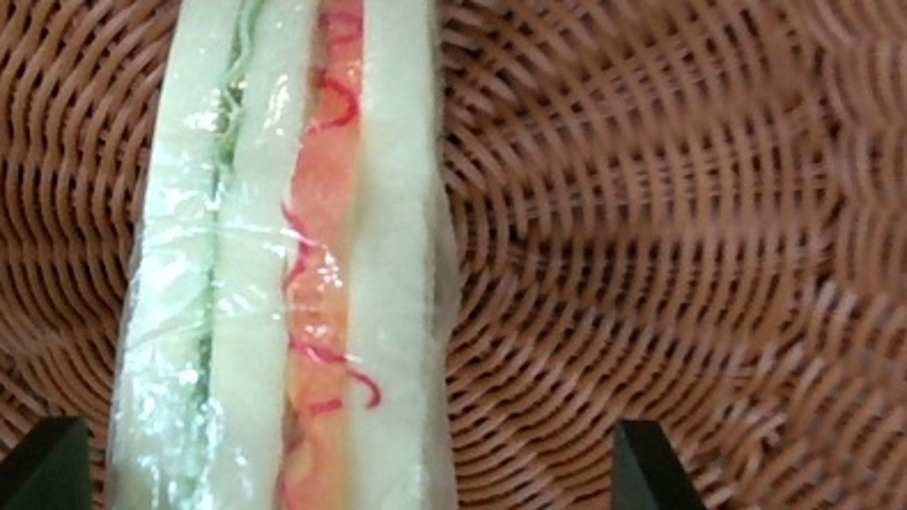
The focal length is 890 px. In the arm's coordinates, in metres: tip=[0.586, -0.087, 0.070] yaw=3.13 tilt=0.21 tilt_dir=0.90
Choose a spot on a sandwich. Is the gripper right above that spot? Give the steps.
Sandwich: pixel (292, 343)
Where the gripper would land: (358, 432)
Offset right in the image ≈ -0.006 m
Offset up in the image ≈ 0.029 m
Image right, in the arm's axes = (cos(yaw), sin(yaw)) = (cos(3.13), sin(3.13)) = (-1.000, 0.012)
Image up, in the arm's axes = (-sin(yaw), cos(yaw)) = (-0.012, -1.000)
Move = offset right × image right + offset up × image up = -0.006 × (-1.000, 0.012) + 0.029 × (-0.012, -1.000) = (0.006, -0.029) m
Target = tip + move = (0.586, -0.087) + (0.006, -0.029) = (0.592, -0.116) m
Length of the move = √(0.006² + (-0.029)²) = 0.030 m
Lined up (within 0.02 m)? 0.030 ≥ 0.02, so no
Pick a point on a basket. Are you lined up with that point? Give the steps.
Basket: pixel (786, 44)
Where the gripper would land: (358, 432)
Offset right in the image ≈ 0.083 m
Offset up in the image ≈ 0.062 m
Image right, in the arm's axes = (cos(yaw), sin(yaw)) = (cos(3.13), sin(3.13)) = (-1.000, 0.012)
Image up, in the arm's axes = (-sin(yaw), cos(yaw)) = (-0.012, -1.000)
Move = offset right × image right + offset up × image up = 0.083 × (-1.000, 0.012) + 0.062 × (-0.012, -1.000) = (-0.084, -0.061) m
Target = tip + move = (0.586, -0.087) + (-0.084, -0.061) = (0.502, -0.148) m
Length of the move = √((-0.084)² + (-0.061)²) = 0.104 m
Lined up (within 0.02 m)? 0.104 ≥ 0.02, so no
